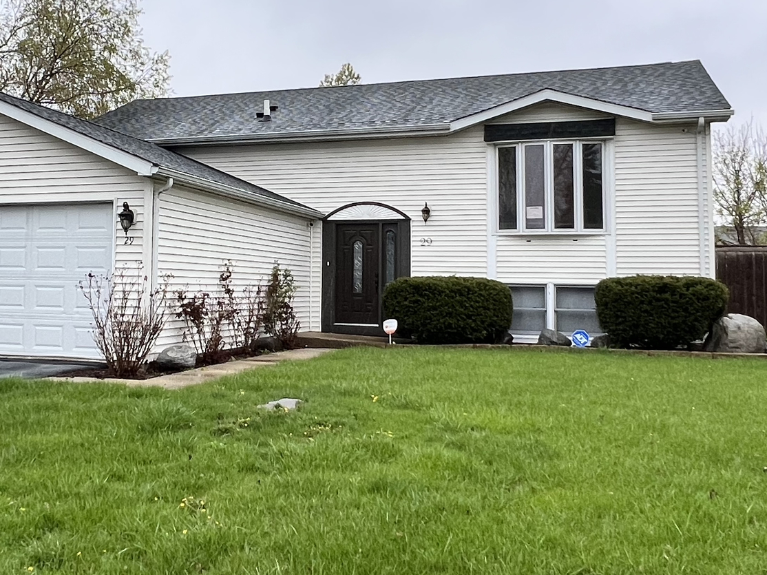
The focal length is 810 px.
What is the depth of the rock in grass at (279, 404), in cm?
668.8
